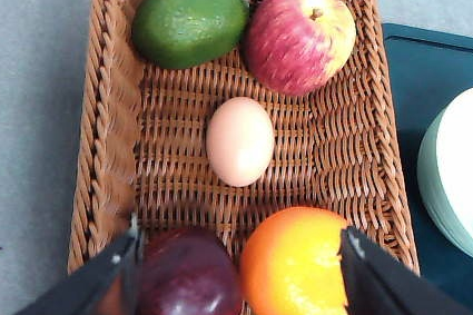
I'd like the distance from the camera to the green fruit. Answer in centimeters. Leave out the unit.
31.1
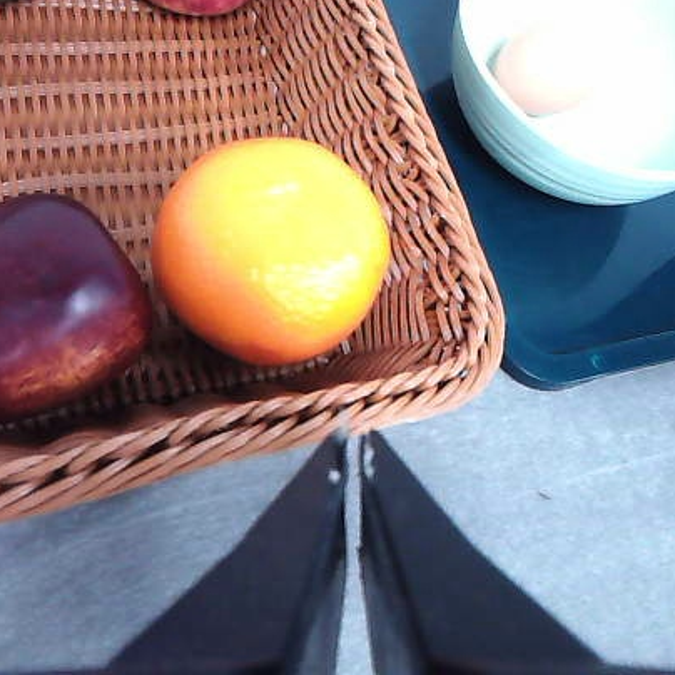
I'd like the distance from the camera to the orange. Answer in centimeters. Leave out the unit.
22.8
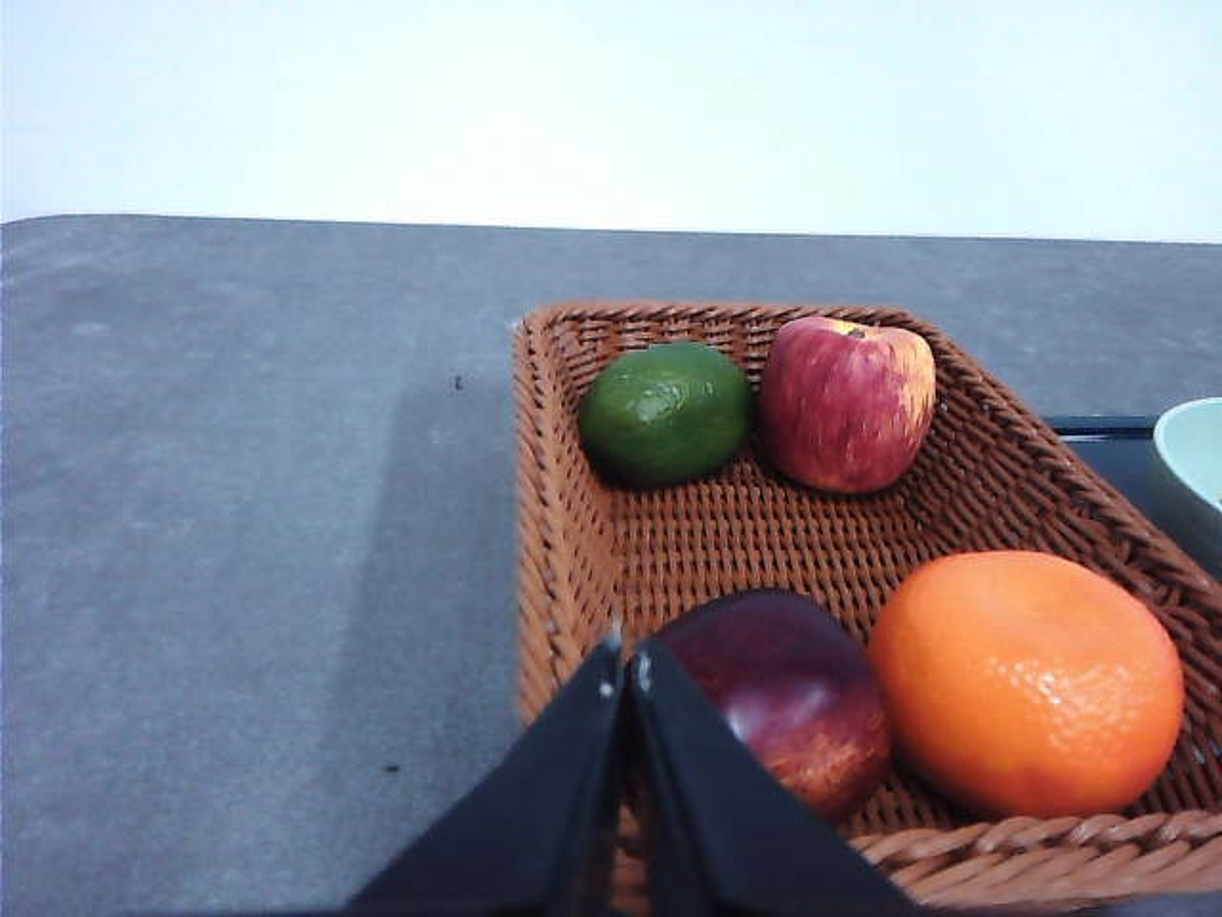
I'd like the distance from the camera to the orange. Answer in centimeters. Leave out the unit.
20.8
